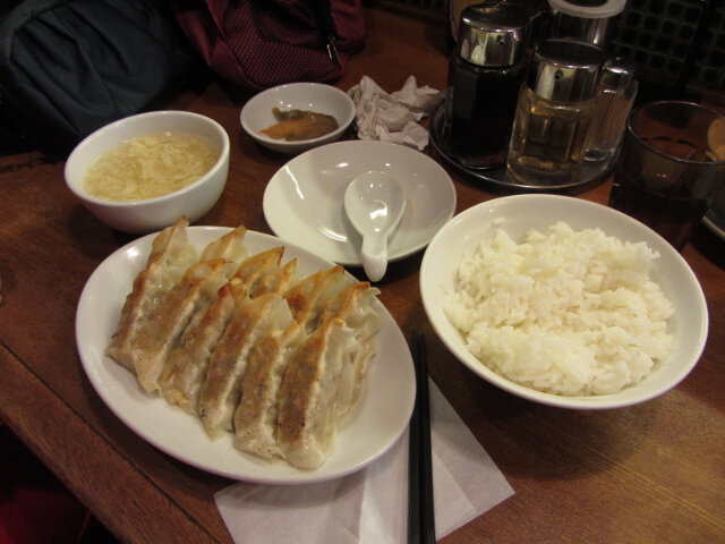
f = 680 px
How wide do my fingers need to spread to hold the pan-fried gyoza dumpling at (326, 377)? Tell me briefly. I'd estimate 42 mm.
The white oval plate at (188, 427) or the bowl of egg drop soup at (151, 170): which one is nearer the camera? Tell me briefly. The white oval plate is closest.
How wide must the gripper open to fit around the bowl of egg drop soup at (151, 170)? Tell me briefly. Probably around 126 mm.
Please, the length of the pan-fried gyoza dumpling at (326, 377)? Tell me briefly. Estimated 108 mm.
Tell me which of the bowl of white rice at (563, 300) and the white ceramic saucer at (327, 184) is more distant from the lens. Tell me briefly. Looks like the white ceramic saucer.
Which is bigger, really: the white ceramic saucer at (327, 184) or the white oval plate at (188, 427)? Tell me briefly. The bigger one is the white oval plate.
